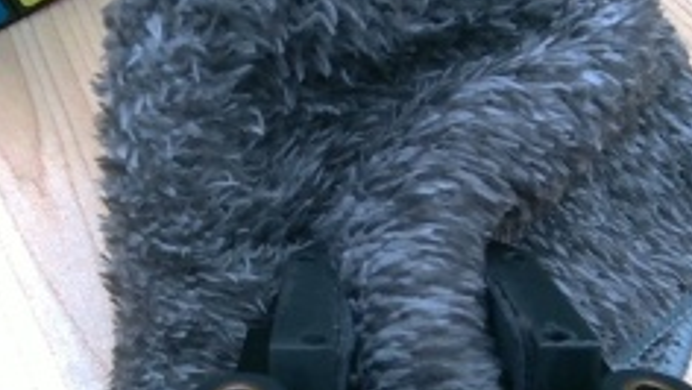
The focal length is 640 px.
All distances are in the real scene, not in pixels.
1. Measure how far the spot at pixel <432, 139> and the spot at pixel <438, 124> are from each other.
2 millimeters
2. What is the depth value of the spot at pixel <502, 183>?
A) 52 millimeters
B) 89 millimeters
B) 89 millimeters
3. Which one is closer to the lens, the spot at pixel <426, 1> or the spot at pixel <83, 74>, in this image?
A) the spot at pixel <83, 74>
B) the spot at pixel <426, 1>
B) the spot at pixel <426, 1>
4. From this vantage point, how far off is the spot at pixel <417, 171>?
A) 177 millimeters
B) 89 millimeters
B) 89 millimeters
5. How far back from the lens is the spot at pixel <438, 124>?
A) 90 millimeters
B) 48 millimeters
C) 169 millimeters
A) 90 millimeters
